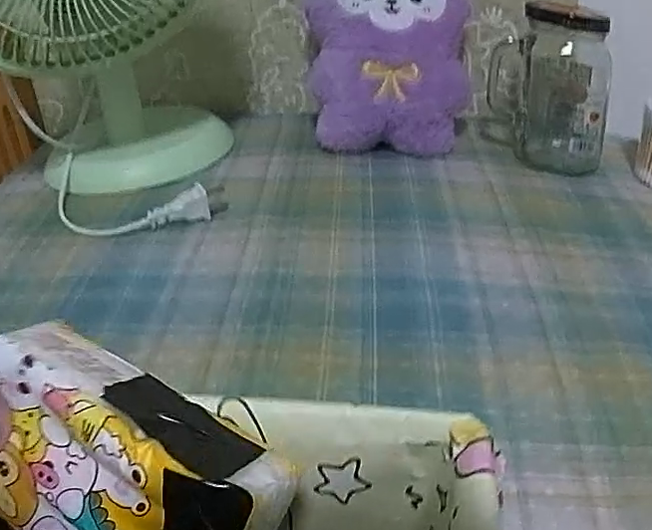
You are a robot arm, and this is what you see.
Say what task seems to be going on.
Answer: Unclear; perhaps handling items on a table
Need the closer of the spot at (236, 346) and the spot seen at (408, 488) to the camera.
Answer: the spot seen at (408, 488)
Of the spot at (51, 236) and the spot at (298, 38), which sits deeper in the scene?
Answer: the spot at (298, 38)
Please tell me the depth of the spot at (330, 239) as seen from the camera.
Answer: around 40.2 cm
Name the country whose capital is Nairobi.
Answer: Kenya
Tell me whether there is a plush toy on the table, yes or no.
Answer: Yes
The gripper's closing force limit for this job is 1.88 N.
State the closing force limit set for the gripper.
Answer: The gripper's closing force limit is 1.88 N.
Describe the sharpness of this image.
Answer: Slightly soft and grainy
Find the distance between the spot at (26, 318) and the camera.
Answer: around 33.6 cm
